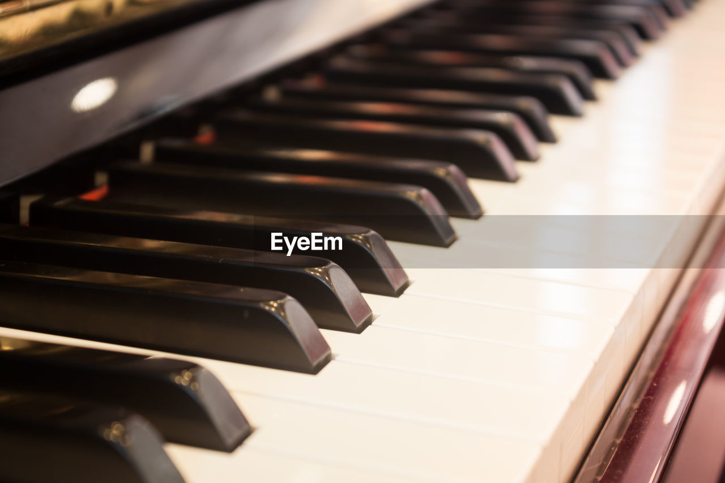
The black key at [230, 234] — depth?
I'd say 26.2 centimetres.
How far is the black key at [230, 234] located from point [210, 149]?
It comes to 5.8 centimetres.
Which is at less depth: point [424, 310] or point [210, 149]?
Point [424, 310], I think.
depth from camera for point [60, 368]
Roughly 21.4 centimetres from the viewpoint.
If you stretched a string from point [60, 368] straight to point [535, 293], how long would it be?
Best guess: 9.4 centimetres.
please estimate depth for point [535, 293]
25.5 centimetres, roughly.
